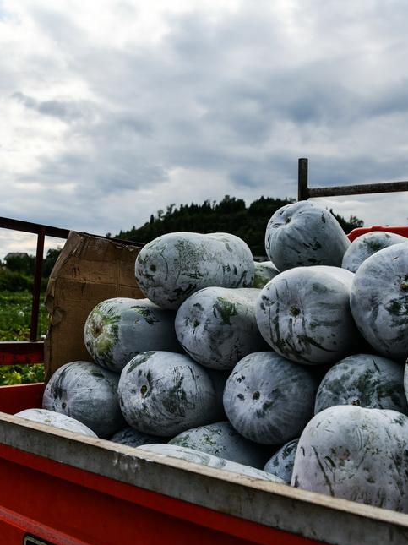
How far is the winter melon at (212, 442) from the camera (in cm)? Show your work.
Opposite edges: (177, 434), (267, 460)
Real span ≈ 36.1 cm
Span in the image = √((267 − 177)² + (460 − 434)²) = 94 px
Focal length ≈ 570 px
Distance = focal length × real span ÷ span in the image = 570 × 36.1 ÷ 94 = 218.9 cm
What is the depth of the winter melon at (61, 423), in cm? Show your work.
Opposite edges: (15, 414), (98, 436)
Real span ≈ 32.9 cm
Span in the image = √((98 − 15)² + (436 − 414)²) = 86 px
Distance = focal length × real span ÷ span in the image = 570 × 32.9 ÷ 86 = 218.1 cm
